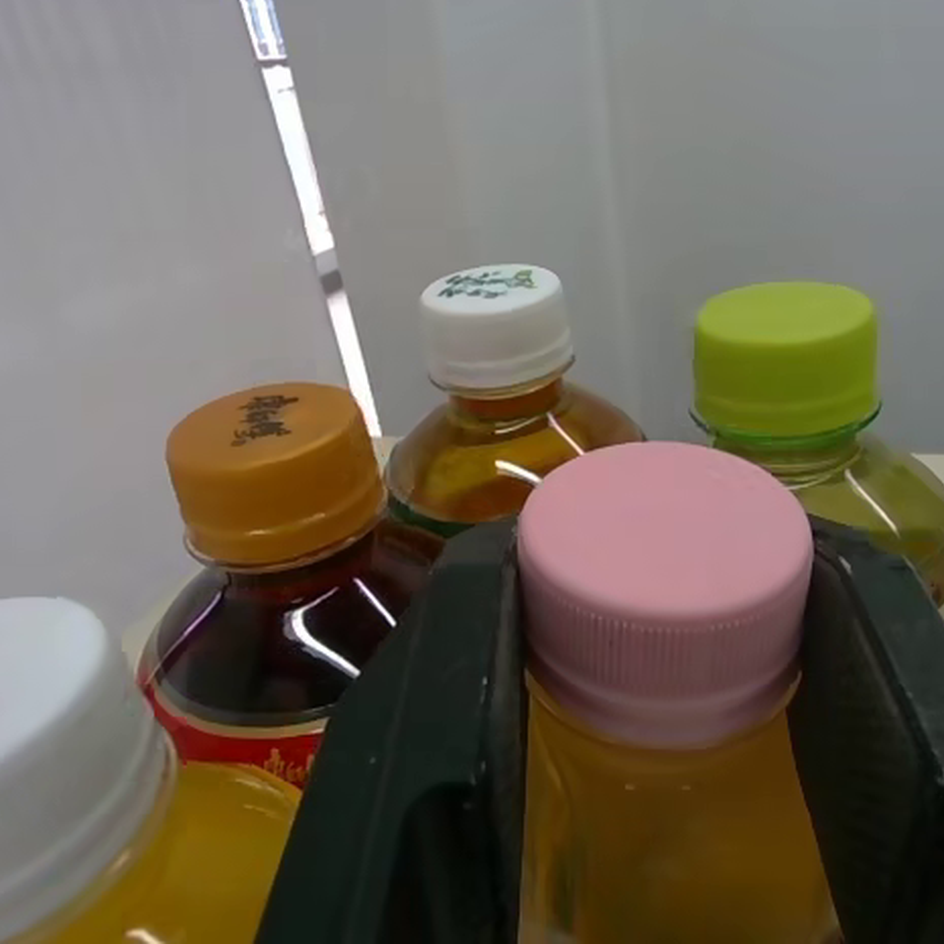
Width across the pink cap located at (664, 553), please. Measure in meters. Number only.

0.027

Check which of the white cap located at (498, 333) and the small yellow bottle located at (74, 833) is farther from the camera.

white cap

Guess how far the pink cap located at (664, 553) is from the lens. Measure in meters. Number only.

0.079

